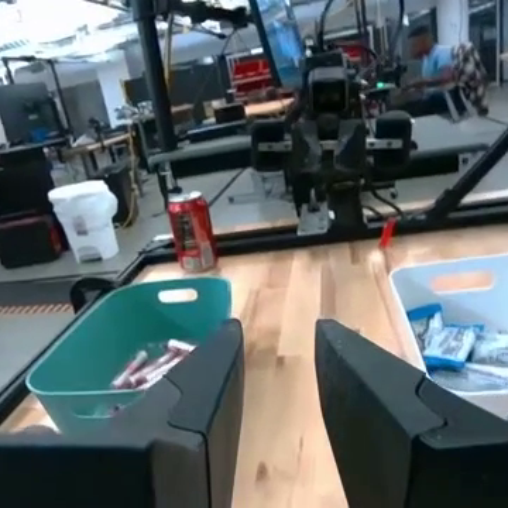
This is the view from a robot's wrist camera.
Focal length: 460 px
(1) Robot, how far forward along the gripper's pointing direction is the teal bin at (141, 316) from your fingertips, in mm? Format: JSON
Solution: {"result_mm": 377}
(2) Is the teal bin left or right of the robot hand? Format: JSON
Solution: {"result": "left"}
